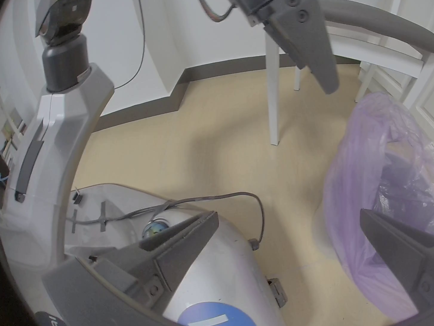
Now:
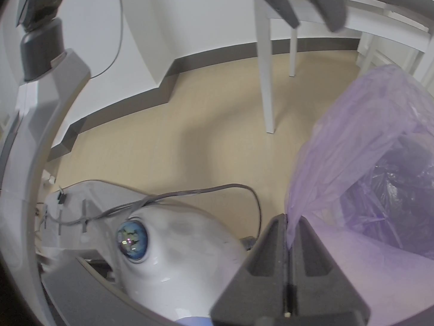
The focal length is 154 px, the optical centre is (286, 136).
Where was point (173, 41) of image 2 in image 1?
[185, 51]
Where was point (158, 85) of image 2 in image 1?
[169, 94]
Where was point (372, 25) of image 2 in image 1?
[370, 55]
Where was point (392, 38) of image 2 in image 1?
[388, 65]
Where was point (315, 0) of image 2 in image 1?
[311, 75]
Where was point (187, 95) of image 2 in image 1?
[196, 104]
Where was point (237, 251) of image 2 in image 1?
[245, 249]
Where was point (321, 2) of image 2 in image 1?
[315, 77]
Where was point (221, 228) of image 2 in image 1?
[231, 230]
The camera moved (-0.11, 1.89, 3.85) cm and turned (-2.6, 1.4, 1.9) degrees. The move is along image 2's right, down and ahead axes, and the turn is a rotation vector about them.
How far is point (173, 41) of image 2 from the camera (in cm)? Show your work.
Match in image 1: (185, 51)
Lens distortion: too large to triangulate
Estimated depth ≈ 63.1 cm
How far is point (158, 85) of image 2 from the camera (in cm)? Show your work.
Match in image 1: (169, 94)
Lens distortion: too large to triangulate
Estimated depth ≈ 55.1 cm
